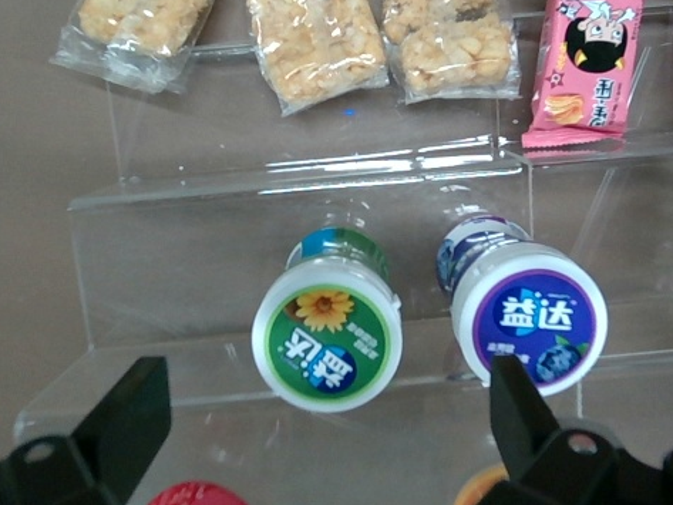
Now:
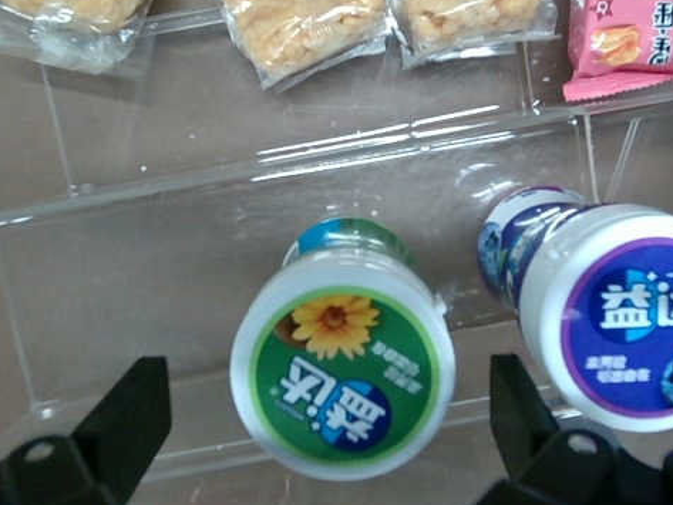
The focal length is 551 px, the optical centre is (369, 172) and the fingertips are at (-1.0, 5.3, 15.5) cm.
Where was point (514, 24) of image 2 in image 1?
[487, 82]
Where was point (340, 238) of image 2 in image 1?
[333, 246]
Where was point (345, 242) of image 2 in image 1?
[336, 250]
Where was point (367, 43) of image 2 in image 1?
[370, 84]
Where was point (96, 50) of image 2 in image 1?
[153, 74]
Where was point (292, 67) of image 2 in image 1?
[307, 101]
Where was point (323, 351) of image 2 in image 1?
[314, 325]
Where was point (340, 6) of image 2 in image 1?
[350, 57]
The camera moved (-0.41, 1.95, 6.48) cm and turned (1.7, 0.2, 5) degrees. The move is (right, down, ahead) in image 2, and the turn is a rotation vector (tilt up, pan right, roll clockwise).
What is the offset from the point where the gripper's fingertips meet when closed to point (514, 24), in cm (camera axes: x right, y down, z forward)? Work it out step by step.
Same point in image 1: (487, 82)
Lens distortion: small
Corrected for the turn = (487, 82) rotated by (-1.7, -0.2, -5) degrees = (477, 89)
Parallax in y = 89 - 24 = 65 px
Pixels from centre = 89 - 172 = -83 px
Depth = (focal length * move down - pixels from centre * move ahead) / parallax = (551 * 1.95 - (-83) * 6.48) / 65 = (1074.45 - (-537.84)) / 65 = 1612.29 / 65 = 24.8 cm
Right of the camera = (x - centre x) * depth / focal length = (514 - 369) * 24.8 / 551 = 6.5 cm
Down from the camera = (y - centre y) * depth / focal length = (24 - 172) * 24.8 / 551 = -6.7 cm
From the fingertips = (right, down, depth) - fingertips = (6.5, -6.7, 24.8) - (-1.0, 5.3, 15.5) = (7.5, -12.0, 9.3) cm
Is that point where the fingertips would close? no
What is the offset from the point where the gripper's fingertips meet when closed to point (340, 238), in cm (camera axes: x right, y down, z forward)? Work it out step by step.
Same point in image 1: (333, 246)
Lens distortion: small
Corrected for the turn = (333, 246) rotated by (-1.7, -0.2, -5) degrees = (338, 266)
Parallax in y = 266 - 238 = 28 px
Pixels from centre = 266 - 172 = 94 px
Depth = (focal length * move down - pixels from centre * move ahead) / parallax = (551 * 1.95 - 94 * 6.48) / 28 = (1074.45 - 609.12) / 28 = 465.33 / 28 = 16.6 cm
Right of the camera = (x - centre x) * depth / focal length = (340 - 369) * 16.6 / 551 = -0.9 cm
Down from the camera = (y - centre y) * depth / focal length = (238 - 172) * 16.6 / 551 = 2.0 cm
From the fingertips = (right, down, depth) - fingertips = (-0.9, 2.0, 16.6) - (-1.0, 5.3, 15.5) = (0.1, -3.3, 1.1) cm
Is that point where the fingertips would close? no
